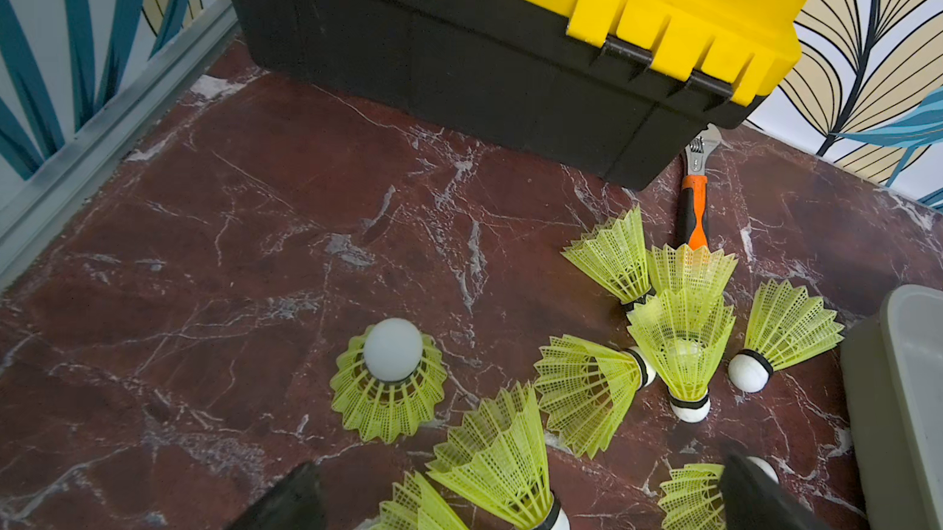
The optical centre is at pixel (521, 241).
1. In millimetres, what are the coordinates of the neon yellow-green shuttlecock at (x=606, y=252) in a camera-aligned frame (x right, y down, z forward) whose origin is the gripper's fingertip point?
(57, -46, 181)
